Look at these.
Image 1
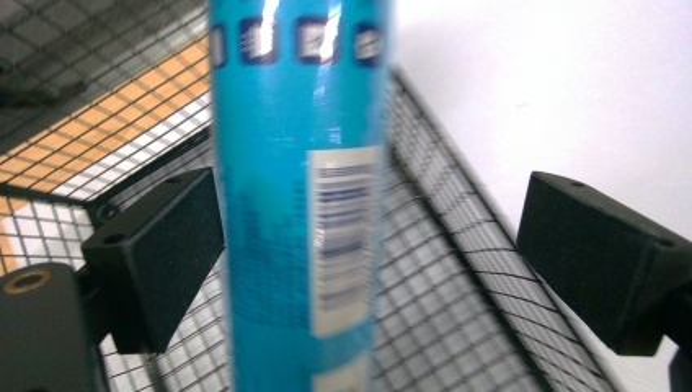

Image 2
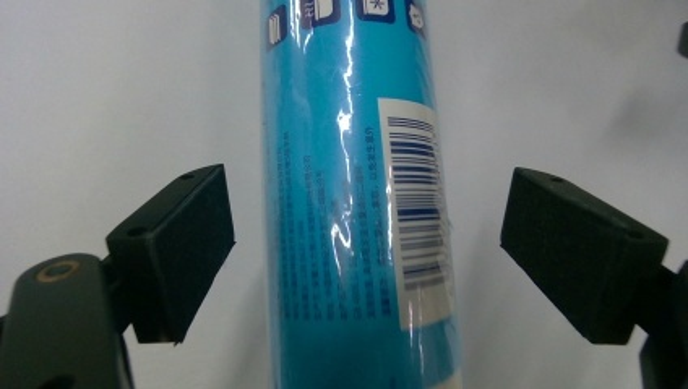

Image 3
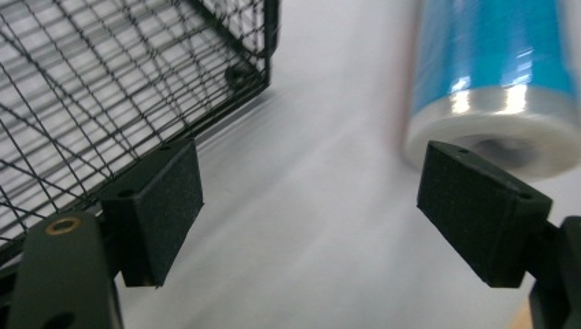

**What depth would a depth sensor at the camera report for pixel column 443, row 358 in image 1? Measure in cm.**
20.7 cm.

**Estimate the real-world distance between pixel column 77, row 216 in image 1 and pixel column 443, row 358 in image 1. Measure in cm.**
26.0 cm.

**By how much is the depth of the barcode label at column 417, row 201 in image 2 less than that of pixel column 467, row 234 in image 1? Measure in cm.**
12.6 cm.

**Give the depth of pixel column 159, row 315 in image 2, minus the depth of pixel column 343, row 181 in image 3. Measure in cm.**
-7.3 cm.

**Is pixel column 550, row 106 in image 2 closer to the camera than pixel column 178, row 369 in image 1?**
Yes.

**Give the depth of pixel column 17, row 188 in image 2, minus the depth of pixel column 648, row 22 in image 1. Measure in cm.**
-8.5 cm.

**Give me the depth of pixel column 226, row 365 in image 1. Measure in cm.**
21.5 cm.

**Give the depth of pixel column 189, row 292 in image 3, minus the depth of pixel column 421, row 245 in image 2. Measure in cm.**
2.7 cm.

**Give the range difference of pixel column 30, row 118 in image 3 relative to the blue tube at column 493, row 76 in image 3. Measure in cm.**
3.9 cm.

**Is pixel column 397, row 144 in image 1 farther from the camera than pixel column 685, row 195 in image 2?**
Yes.

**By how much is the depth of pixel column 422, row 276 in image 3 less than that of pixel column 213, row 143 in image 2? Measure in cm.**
2.4 cm.

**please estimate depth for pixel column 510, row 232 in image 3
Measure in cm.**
7.0 cm.

